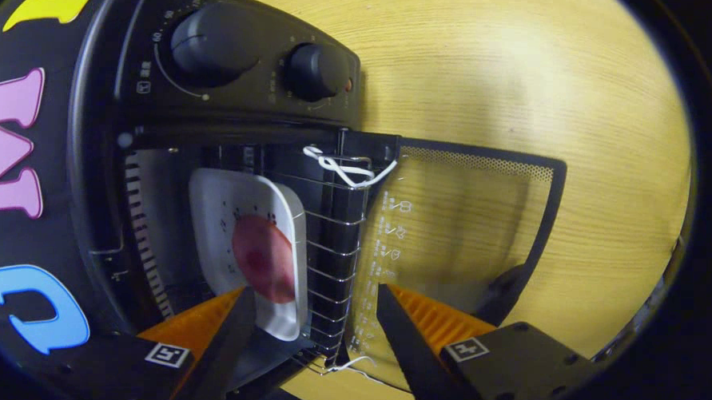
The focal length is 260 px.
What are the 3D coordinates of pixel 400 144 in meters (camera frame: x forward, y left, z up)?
(0.159, -0.029, 0.039)

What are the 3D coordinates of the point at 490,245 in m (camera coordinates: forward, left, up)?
(0.189, -0.109, -0.042)

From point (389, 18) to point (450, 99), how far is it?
10.0 cm

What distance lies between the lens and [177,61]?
6.5 centimetres

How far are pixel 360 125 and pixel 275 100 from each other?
0.370 feet

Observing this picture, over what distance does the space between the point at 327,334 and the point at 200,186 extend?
195mm

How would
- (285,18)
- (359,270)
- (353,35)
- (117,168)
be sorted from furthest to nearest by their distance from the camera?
(359,270), (353,35), (285,18), (117,168)

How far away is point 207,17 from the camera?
5.8 cm

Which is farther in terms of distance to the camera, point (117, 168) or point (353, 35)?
point (353, 35)

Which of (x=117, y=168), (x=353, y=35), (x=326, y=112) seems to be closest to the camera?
(x=117, y=168)

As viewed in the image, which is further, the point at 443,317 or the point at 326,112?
the point at 326,112

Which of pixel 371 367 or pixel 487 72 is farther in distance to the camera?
pixel 371 367

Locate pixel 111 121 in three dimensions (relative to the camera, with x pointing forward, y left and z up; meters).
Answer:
(0.054, 0.079, 0.029)

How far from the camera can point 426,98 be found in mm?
187

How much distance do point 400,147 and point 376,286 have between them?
157mm

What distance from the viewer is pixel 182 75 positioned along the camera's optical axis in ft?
0.23

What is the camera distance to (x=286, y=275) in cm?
16.9

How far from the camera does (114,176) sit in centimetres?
6.3

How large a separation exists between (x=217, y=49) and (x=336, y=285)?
0.19 meters

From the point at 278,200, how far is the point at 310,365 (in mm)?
221

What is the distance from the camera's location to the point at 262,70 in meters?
0.10

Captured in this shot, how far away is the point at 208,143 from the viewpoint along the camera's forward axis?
0.314 feet

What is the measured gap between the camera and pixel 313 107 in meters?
0.14
